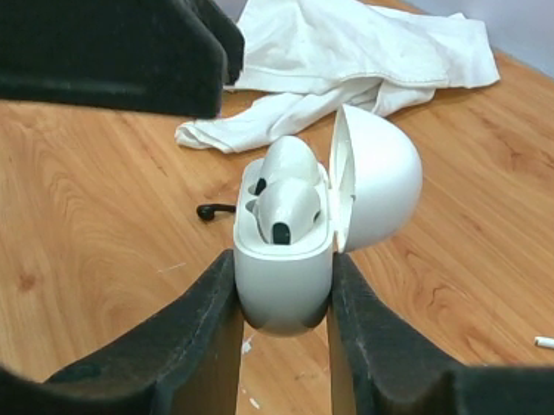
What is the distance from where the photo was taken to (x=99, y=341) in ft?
1.284

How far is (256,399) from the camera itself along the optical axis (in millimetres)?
355

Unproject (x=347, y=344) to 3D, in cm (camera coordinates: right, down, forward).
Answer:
(1.1, 2.1, 8.9)

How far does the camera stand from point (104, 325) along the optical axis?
1.319ft

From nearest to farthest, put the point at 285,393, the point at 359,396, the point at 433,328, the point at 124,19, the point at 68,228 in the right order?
1. the point at 359,396
2. the point at 124,19
3. the point at 285,393
4. the point at 433,328
5. the point at 68,228

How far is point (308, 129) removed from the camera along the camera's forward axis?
1.897 ft

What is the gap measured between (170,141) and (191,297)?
475 mm

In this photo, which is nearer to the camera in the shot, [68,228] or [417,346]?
[417,346]

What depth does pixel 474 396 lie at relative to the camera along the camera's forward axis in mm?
34

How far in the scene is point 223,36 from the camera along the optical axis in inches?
5.39

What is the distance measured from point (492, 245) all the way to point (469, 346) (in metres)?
0.104

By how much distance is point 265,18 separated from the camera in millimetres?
665

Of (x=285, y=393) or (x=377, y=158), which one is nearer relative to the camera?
(x=377, y=158)

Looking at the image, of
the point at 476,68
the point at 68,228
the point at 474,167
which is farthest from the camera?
the point at 476,68

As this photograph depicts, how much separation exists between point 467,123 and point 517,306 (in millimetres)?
244

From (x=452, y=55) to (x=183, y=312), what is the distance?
0.628m

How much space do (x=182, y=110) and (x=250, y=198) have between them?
3.3cm

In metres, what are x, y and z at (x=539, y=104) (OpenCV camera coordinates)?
(0.290, -0.114, 0.611)

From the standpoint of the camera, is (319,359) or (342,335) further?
(319,359)

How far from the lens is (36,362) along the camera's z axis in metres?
0.381

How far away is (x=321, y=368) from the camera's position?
37.0 cm

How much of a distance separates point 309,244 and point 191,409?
0.141 feet

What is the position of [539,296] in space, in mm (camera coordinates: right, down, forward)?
(192, 65, 408)
